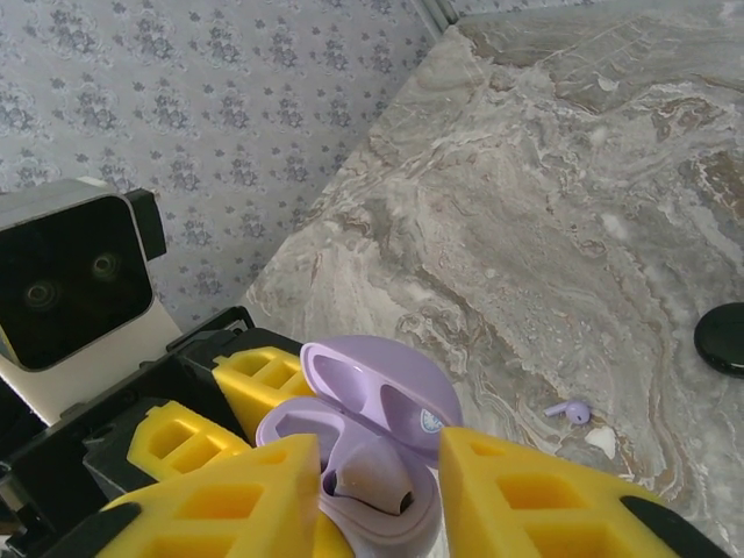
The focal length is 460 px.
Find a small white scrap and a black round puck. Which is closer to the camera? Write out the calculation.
Small white scrap: pixel (601, 440), depth ≈ 31.4 cm
Black round puck: pixel (723, 340), depth ≈ 28.2 cm
Compare the depths: 28.2 < 31.4
Closer to the camera: black round puck
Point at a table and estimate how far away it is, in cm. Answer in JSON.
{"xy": [558, 209], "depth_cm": 42.9}
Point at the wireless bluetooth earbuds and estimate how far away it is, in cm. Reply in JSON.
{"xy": [370, 474], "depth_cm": 9.7}
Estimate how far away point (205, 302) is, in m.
0.73
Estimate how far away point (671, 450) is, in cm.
28.7
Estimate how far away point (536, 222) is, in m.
0.44
